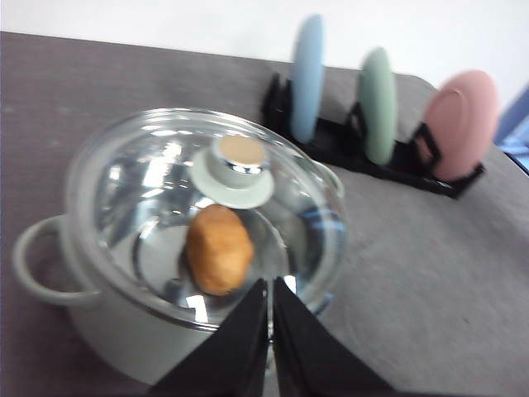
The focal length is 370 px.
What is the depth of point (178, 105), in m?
0.639
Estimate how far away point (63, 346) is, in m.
0.339
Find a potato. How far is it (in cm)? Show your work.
Position in the image: (219, 248)
Opposite edges: (203, 209), (233, 289)
Size in pixels = √((233 − 203)² + (289 − 209)²) = 85 px
Actual size ≈ 8.0 cm
Depth = focal length × actual size / size in pixels = 370 × 8.0 / 85 = 34.8 cm
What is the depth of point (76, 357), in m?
0.337
